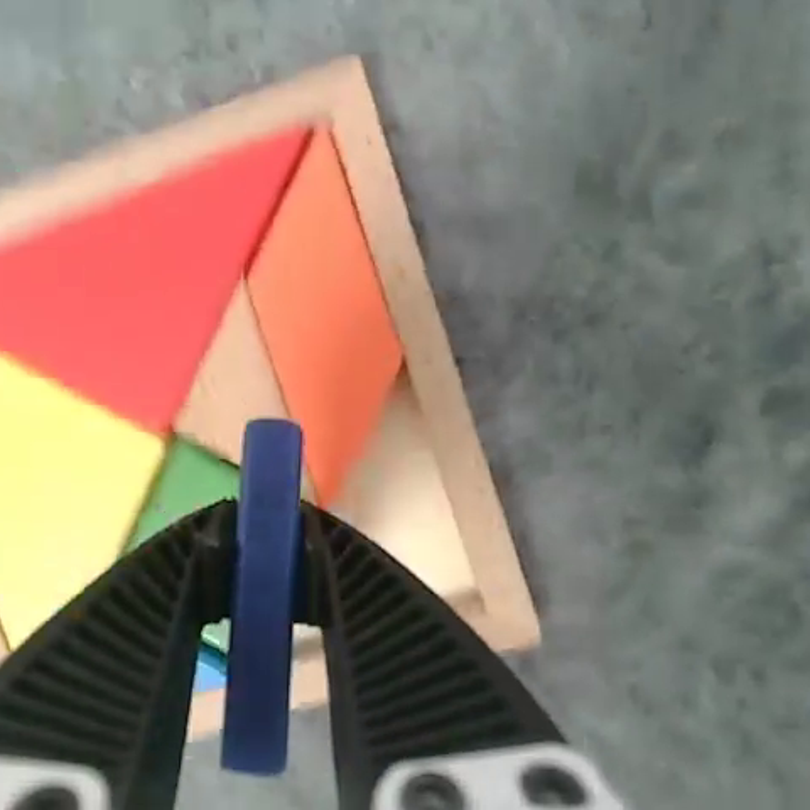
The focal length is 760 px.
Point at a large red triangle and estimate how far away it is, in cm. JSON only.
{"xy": [107, 302], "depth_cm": 15.7}
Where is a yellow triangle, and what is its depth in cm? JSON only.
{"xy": [51, 476], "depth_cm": 16.1}
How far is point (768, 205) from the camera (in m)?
0.147
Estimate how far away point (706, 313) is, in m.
0.150
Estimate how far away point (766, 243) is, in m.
0.148
